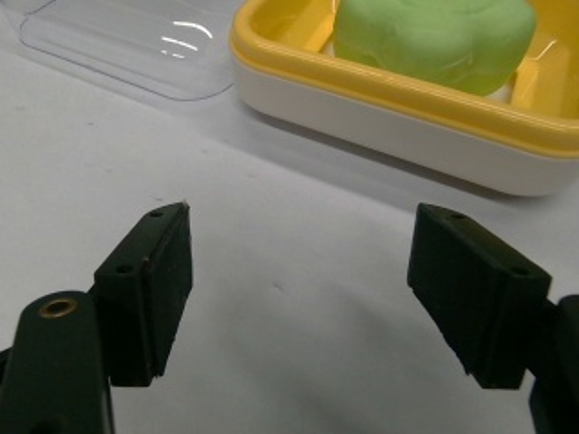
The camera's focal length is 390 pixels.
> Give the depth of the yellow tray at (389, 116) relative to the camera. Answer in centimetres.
Looks like 12.8 centimetres.
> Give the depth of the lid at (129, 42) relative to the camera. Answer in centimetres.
Looks like 19.3 centimetres.
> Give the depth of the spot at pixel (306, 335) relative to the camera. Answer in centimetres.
Looks like 11.6 centimetres.
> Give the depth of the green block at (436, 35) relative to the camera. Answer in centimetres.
Looks like 12.2 centimetres.
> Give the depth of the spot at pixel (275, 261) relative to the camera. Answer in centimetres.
Looks like 12.9 centimetres.
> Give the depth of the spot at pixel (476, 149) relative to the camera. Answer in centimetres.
Looks like 12.4 centimetres.
